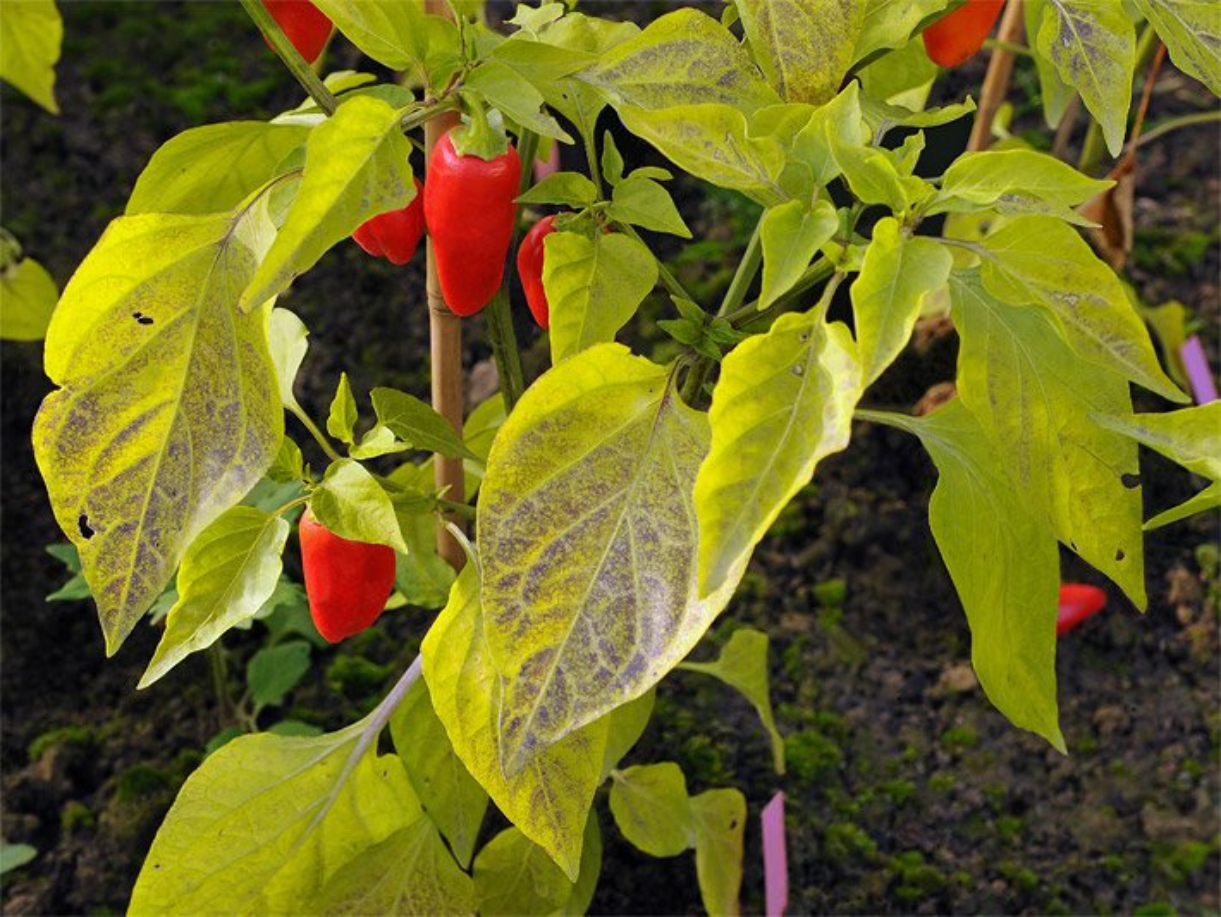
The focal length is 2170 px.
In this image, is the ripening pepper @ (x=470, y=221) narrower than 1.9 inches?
yes
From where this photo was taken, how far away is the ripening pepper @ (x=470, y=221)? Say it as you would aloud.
twenty-one inches
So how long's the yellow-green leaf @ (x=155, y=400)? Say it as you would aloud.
four inches
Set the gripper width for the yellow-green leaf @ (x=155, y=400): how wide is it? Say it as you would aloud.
two inches
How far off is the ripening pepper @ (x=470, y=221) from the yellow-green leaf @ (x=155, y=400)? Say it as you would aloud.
three inches
